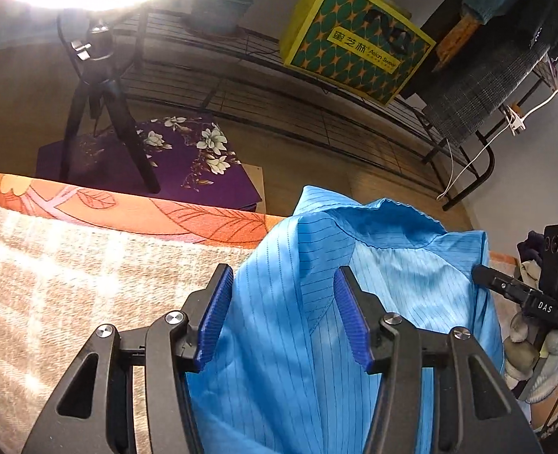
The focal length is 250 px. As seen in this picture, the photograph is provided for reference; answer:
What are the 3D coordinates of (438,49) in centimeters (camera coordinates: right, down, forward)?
(46.0, -49.6, 44.8)

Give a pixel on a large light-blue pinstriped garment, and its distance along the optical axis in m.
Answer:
(320, 315), 0.128 m

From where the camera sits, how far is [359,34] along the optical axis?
419 mm

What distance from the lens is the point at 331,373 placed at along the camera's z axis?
114 millimetres

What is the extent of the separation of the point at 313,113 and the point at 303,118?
8.3cm

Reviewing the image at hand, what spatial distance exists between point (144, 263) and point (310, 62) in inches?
22.86

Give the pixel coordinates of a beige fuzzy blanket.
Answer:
(61,296)

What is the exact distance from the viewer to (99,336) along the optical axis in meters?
0.061

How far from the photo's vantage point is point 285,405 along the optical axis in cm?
9.3

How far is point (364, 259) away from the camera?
0.522 feet

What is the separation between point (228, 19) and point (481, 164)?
1270 millimetres

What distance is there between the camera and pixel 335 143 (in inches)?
32.48

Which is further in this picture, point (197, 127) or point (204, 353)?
point (197, 127)

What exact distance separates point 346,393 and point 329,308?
52 millimetres

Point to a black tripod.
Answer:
(118, 111)

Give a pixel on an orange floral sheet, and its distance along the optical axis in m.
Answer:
[129,212], 0.138 m

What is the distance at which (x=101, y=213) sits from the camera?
5.07 inches

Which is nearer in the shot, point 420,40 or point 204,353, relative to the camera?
point 204,353

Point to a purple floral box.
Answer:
[153, 155]

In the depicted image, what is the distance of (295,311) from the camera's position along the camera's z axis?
4.20 inches

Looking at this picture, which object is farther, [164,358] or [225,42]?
[225,42]

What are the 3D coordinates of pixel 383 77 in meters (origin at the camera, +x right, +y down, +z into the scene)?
(0.280, -0.393, 0.519)
